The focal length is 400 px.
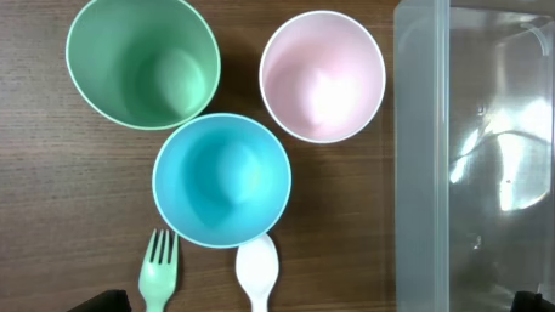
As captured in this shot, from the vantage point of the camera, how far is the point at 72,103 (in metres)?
0.297

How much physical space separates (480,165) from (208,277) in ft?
0.821

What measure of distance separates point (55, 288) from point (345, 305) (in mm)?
220

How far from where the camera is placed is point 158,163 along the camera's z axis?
223 millimetres

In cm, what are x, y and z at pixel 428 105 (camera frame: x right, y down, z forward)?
(9.7, -3.3, 24.7)

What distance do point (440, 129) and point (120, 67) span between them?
0.685 ft

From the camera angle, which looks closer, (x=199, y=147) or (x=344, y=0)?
(x=199, y=147)

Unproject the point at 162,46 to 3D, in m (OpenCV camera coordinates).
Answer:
(-0.080, -0.077, 0.290)

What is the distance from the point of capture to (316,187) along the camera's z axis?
1.043ft

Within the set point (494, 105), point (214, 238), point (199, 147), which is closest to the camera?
point (214, 238)

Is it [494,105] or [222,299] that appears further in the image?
[494,105]

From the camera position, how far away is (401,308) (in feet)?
1.038

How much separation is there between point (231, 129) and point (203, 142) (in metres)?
0.031

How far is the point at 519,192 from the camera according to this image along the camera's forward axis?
339 mm

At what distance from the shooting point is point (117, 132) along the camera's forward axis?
0.987 feet

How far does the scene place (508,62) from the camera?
333 millimetres

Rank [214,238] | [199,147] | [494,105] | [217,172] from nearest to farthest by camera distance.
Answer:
1. [214,238]
2. [199,147]
3. [217,172]
4. [494,105]

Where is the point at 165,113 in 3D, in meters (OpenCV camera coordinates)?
(-0.080, -0.030, 0.297)

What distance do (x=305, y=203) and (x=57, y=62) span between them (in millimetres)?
205

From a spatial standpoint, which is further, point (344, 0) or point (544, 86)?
point (544, 86)

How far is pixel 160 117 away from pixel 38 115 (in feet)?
0.276

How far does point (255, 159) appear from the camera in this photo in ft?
0.970

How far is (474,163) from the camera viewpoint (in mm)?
333
